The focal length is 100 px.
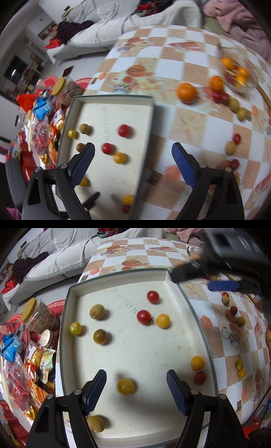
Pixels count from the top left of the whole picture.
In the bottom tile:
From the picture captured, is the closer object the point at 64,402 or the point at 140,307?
the point at 64,402

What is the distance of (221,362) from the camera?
0.15 metres

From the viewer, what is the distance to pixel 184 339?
0.16 metres

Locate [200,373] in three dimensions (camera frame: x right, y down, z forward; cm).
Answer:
(9.7, 4.5, 13.3)

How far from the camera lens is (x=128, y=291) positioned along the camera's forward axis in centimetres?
18.7

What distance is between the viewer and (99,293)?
0.620 feet

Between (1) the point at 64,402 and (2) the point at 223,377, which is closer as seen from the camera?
(1) the point at 64,402

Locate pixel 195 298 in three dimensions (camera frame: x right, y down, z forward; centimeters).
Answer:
(13.1, -9.9, 18.9)

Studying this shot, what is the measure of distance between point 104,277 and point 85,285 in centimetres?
4.2

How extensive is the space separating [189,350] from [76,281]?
1.38 m

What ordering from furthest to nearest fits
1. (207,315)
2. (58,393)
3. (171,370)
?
1. (207,315)
2. (58,393)
3. (171,370)

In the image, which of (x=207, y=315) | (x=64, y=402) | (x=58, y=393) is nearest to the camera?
(x=64, y=402)

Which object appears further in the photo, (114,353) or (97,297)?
(97,297)

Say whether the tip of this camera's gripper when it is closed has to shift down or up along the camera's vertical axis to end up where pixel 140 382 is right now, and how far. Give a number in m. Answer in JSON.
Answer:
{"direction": "down", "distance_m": 0.020}

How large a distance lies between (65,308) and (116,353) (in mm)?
124

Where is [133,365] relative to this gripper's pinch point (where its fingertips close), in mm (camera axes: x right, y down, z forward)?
(-4, -4, 17)

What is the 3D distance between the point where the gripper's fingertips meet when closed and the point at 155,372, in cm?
3.1

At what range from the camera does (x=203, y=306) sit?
7.23 inches

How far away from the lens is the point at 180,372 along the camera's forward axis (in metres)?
0.14

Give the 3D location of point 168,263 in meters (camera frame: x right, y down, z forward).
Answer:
(0.093, -0.238, 0.230)

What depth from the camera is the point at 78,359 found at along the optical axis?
0.15 m

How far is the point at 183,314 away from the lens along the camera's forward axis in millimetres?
170

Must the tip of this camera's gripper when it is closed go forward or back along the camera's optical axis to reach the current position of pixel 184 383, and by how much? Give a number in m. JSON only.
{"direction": "back", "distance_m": 0.045}

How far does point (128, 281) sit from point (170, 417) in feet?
0.86

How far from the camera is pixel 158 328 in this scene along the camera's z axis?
6.45 inches

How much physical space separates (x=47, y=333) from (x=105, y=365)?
355mm

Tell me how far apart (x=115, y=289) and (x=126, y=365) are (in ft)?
0.50
